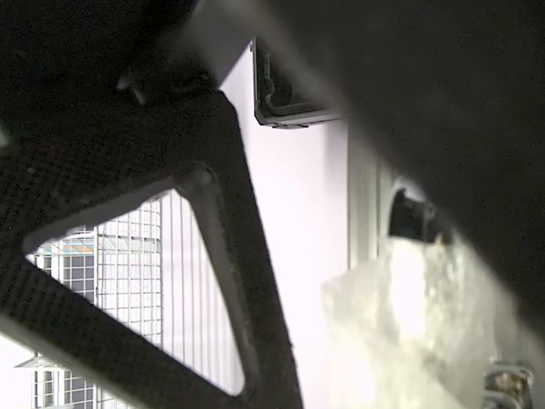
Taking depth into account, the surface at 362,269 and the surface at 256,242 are 1.8 inches apart.
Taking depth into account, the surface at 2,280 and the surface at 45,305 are 0.3 inches apart.
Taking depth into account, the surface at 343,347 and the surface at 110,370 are 1.9 inches apart.
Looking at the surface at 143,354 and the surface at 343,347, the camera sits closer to the surface at 343,347.
